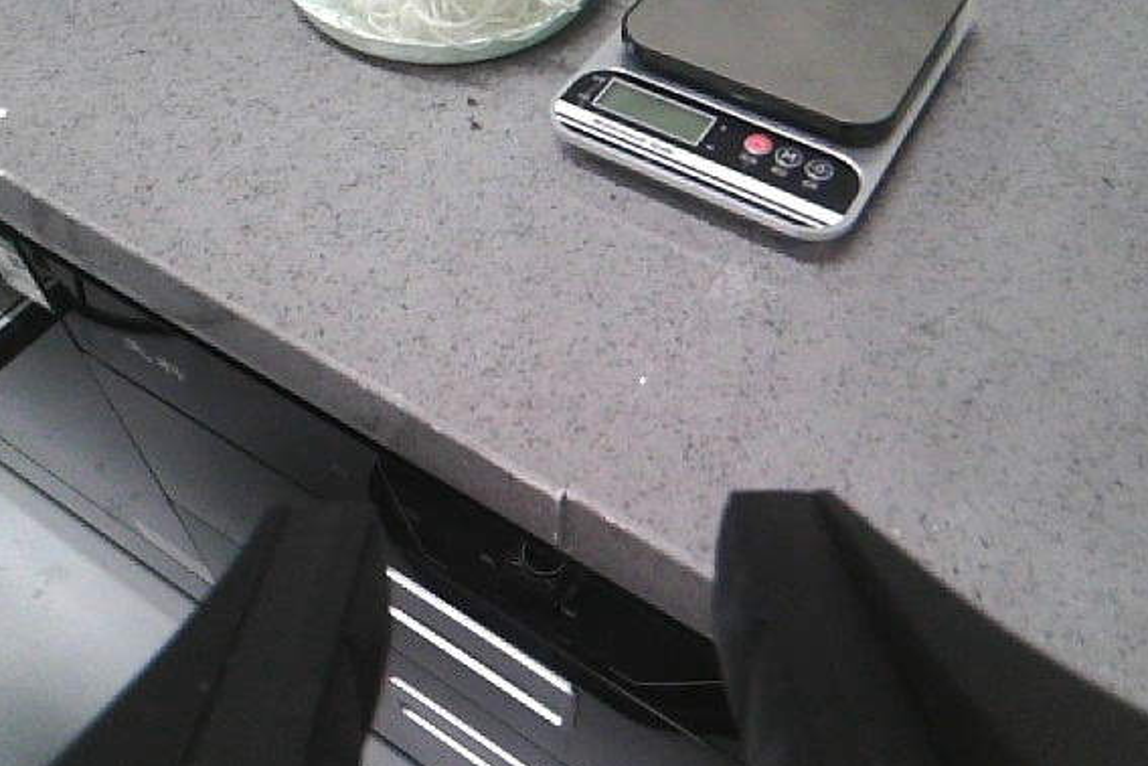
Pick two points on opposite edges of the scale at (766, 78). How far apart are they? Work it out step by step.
Actual size ≈ 14.0 cm
Edge pixels: (638, 2), (913, 120)
Apparent size = √((913 − 638)² + (120 − 2)²) = 299 px
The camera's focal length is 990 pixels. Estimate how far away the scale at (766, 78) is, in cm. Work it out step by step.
Depth = focal length × actual size / apparent size = 990 × 14.0 / 299 = 46.4 cm
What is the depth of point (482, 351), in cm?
40.2
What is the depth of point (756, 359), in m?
0.400
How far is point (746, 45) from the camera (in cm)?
46.9
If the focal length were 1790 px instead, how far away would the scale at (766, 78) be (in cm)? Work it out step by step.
Depth = focal length × actual size / apparent size = 1790 × 14.0 / 299 = 83.8 cm
